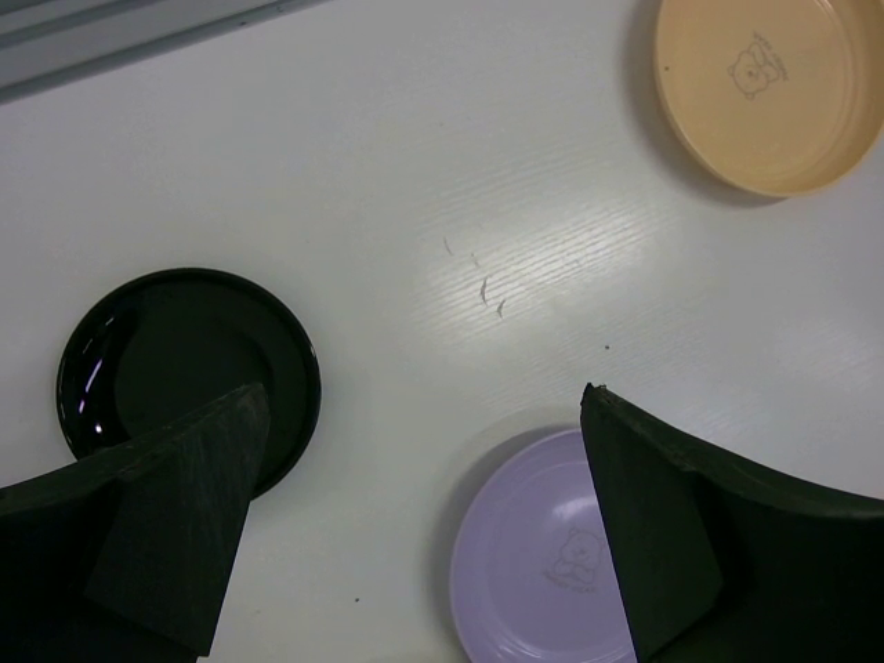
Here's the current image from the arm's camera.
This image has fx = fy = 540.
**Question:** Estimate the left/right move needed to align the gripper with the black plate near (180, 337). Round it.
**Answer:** 6 inches left

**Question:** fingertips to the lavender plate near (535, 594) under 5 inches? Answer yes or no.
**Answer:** no

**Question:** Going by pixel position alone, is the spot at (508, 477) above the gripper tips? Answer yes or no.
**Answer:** no

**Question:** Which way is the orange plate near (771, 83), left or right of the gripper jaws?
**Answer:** right

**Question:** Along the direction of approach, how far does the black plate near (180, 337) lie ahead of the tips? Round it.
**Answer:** 5 inches

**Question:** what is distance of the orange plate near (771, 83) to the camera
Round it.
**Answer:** 16 inches

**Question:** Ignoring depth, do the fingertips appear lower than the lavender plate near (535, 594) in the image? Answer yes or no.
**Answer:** no

